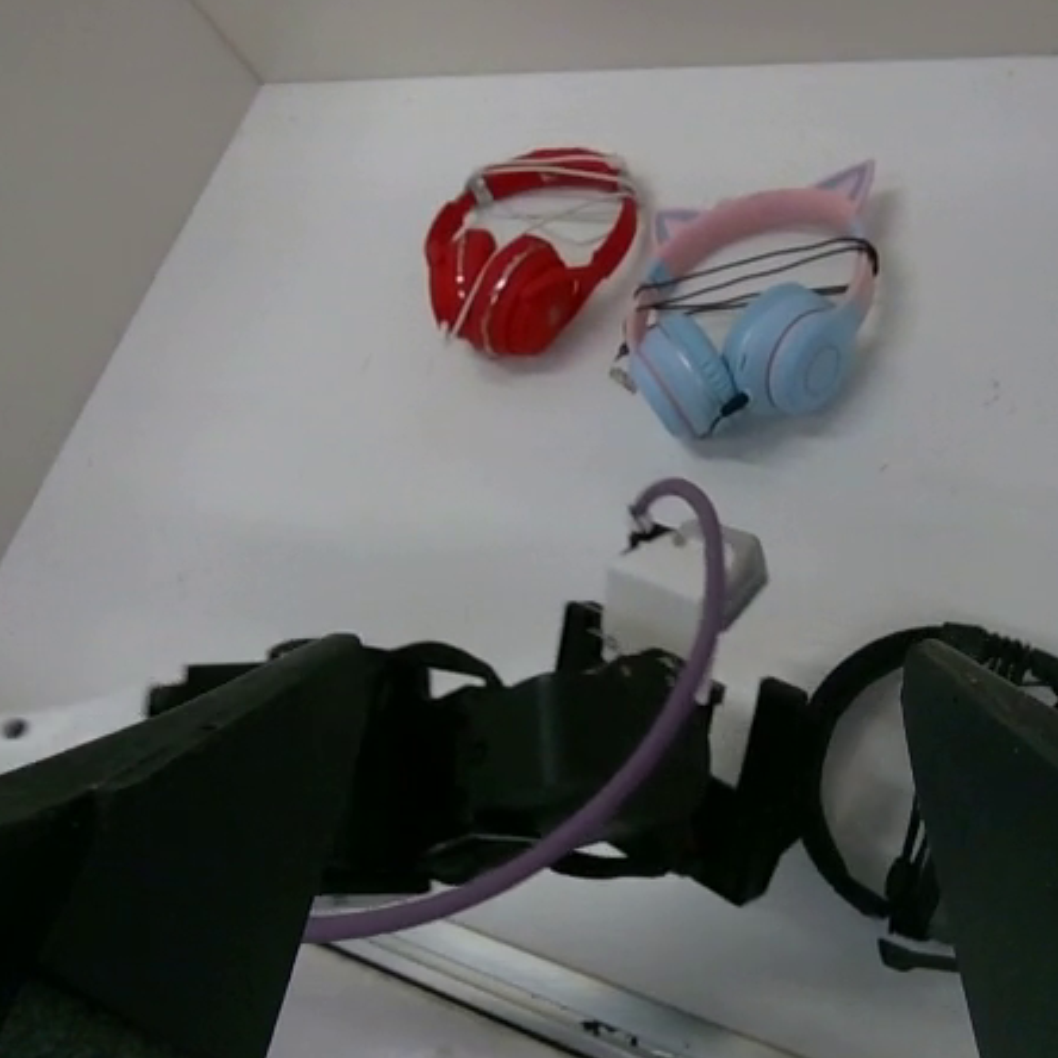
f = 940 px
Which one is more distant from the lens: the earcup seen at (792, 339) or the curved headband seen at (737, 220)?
curved headband
